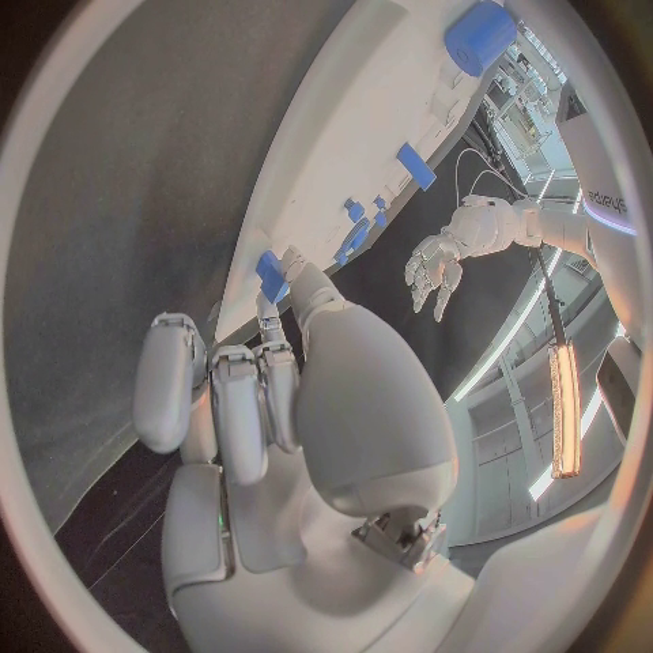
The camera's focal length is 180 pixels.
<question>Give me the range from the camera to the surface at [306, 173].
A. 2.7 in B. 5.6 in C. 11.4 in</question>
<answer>A</answer>
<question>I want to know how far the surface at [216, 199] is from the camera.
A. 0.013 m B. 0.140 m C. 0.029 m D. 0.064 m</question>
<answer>D</answer>
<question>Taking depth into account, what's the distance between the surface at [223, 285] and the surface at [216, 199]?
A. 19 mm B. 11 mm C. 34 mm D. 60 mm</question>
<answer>D</answer>
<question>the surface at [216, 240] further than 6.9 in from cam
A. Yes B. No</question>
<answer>B</answer>
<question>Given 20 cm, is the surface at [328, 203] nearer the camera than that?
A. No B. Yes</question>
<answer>B</answer>
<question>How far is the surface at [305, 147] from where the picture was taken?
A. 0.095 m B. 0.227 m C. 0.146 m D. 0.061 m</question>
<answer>D</answer>
